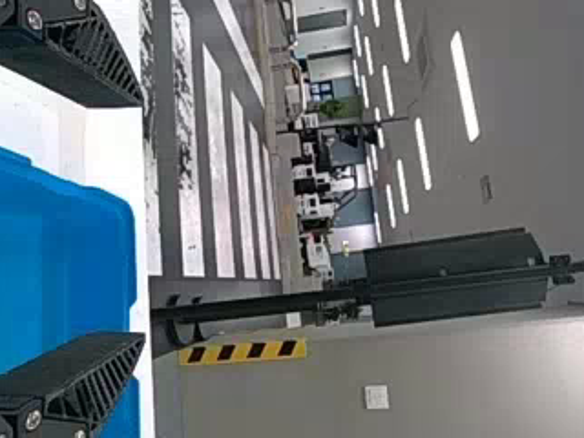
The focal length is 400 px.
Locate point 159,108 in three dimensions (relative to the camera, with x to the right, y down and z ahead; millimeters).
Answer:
(-872, -728, 2594)

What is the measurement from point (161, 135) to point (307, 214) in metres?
5.882

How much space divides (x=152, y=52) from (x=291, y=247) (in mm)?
5128

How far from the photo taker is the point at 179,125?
9.612ft

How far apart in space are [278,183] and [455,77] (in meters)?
3.618

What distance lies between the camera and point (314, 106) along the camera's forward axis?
301.88 inches

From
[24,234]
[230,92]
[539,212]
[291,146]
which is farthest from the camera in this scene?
[291,146]

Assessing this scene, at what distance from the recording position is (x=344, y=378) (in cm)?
229.2

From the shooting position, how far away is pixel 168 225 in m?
2.545

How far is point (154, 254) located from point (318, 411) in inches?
51.74

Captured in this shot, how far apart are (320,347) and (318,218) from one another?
19.866 feet

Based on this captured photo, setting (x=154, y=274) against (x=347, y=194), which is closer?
(x=154, y=274)

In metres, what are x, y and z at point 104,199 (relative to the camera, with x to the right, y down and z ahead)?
(-0.205, -0.021, 0.431)

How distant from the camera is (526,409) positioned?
7.026 feet

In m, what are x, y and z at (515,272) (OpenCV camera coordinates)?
(0.880, 0.212, 1.561)

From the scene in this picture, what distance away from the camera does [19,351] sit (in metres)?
0.381

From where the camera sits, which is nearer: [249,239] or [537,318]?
[537,318]

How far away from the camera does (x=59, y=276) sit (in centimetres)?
43.6

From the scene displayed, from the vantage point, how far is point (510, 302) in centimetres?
166.5

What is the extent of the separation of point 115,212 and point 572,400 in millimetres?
2578

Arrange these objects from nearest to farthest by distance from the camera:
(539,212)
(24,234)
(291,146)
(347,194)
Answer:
(24,234) → (539,212) → (291,146) → (347,194)

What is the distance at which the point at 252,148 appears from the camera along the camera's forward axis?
554.1cm

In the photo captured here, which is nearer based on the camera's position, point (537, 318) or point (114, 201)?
point (114, 201)
